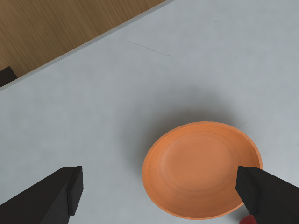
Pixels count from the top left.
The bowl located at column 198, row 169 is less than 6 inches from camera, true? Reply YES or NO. NO
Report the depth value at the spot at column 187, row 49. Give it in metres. 0.280 metres
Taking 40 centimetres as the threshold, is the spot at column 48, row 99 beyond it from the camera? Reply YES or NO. NO
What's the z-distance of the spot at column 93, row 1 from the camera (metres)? 0.840 metres
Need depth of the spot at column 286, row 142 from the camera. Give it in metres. 0.323 metres
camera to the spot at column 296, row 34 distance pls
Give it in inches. 10.8 inches
